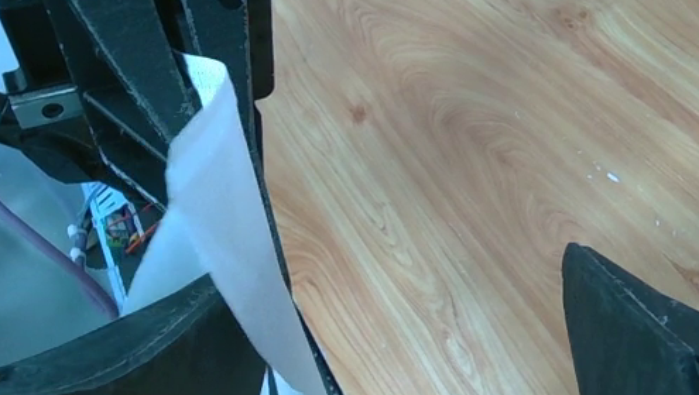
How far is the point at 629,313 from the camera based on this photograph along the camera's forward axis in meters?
0.095

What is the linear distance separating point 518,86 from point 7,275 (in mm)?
499

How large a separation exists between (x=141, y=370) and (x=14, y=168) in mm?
670

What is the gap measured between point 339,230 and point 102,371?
354mm

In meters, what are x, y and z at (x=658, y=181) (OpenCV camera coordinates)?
(0.178, -0.009, 0.329)

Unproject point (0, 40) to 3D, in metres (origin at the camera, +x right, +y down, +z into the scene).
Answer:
(-0.219, -0.100, 0.408)

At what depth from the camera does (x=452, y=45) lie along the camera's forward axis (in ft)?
1.458

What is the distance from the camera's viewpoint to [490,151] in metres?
0.394

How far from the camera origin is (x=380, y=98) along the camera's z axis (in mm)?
460

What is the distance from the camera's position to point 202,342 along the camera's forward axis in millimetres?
104

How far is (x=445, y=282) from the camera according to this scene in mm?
375

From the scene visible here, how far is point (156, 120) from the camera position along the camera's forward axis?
0.491ft

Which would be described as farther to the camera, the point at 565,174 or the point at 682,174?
the point at 565,174

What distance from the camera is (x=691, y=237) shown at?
308 millimetres

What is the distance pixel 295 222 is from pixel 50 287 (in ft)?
0.841

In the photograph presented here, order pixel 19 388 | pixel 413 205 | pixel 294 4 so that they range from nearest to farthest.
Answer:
pixel 19 388
pixel 413 205
pixel 294 4

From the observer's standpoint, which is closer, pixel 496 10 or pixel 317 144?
pixel 496 10

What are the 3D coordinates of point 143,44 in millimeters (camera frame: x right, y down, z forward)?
(-47, -36, 146)

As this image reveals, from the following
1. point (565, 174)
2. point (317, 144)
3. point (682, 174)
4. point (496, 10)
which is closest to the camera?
point (682, 174)

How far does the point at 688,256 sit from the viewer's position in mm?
306

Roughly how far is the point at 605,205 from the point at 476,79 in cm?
13.4

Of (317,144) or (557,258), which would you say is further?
(317,144)

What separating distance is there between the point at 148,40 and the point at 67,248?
1.573ft
